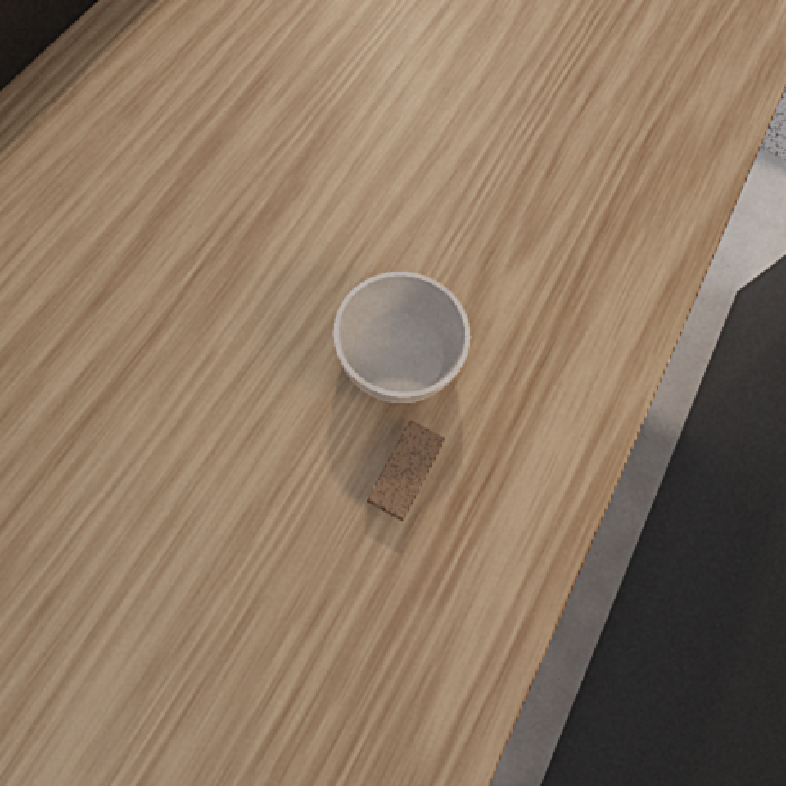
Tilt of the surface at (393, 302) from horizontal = 70 deg
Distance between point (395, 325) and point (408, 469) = 127 millimetres
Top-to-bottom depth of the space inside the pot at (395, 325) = 43 millimetres
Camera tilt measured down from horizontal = 71 deg
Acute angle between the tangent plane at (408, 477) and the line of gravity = 90 deg
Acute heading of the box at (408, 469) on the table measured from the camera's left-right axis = 62 deg
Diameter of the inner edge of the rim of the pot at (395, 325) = 97 millimetres
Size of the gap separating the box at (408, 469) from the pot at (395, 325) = 14 millimetres
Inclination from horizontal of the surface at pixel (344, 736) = 0 deg
